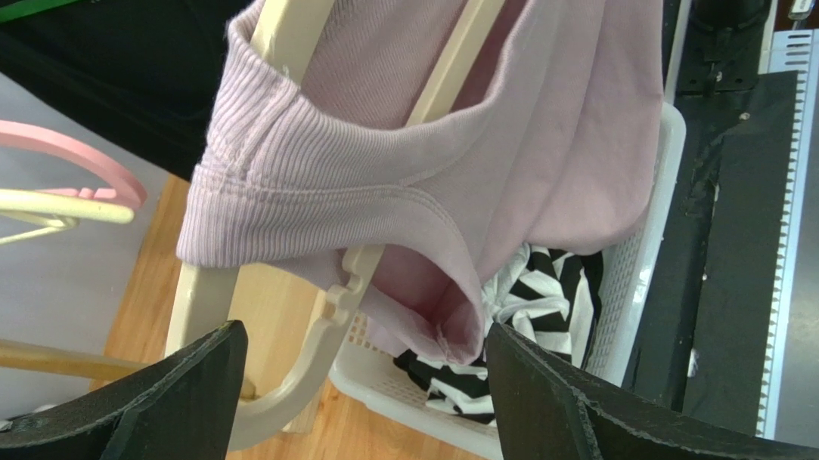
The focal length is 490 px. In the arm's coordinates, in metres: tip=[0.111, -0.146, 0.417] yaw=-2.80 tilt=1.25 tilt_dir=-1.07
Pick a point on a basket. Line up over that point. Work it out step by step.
Basket: at (366, 376)
Going straight down, the gripper lands at: (544, 415)
Offset right in the picture: about -0.161 m
Offset up in the picture: about 0.038 m
Picture right, in the arm's axes = (cos(yaw), sin(yaw)) = (cos(-2.80), sin(-2.80)) = (-0.942, -0.335)
Picture up, in the arm's axes = (-sin(yaw), cos(yaw)) = (0.335, -0.942)
Move = offset right * picture right + offset up * picture up = -0.161 * (-0.942, -0.335) + 0.038 * (0.335, -0.942) = (0.164, 0.018) m
New position = tip + move = (0.111, -0.146) + (0.164, 0.018) = (0.275, -0.128) m
Length of the move = sqrt(0.164^2 + 0.018^2) = 0.165 m
Lined up to begin with (within 0.02 m)? 0.165 >= 0.02, so no
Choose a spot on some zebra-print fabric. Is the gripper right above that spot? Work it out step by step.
Zebra-print fabric: at (541, 295)
Going straight down, the gripper lands at: (544, 415)
Offset right in the picture: about 0.019 m
Offset up in the picture: about 0.104 m
Picture right, in the arm's axes = (cos(yaw), sin(yaw)) = (cos(-2.80), sin(-2.80)) = (-0.942, -0.335)
Picture up, in the arm's axes = (-sin(yaw), cos(yaw)) = (0.335, -0.942)
Move = offset right * picture right + offset up * picture up = 0.019 * (-0.942, -0.335) + 0.104 * (0.335, -0.942) = (0.017, -0.104) m
New position = tip + move = (0.111, -0.146) + (0.017, -0.104) = (0.128, -0.250) m
Length of the move = sqrt(0.017^2 + (-0.104)^2) = 0.105 m
Lined up (within 0.02 m)? 0.105 >= 0.02, so no
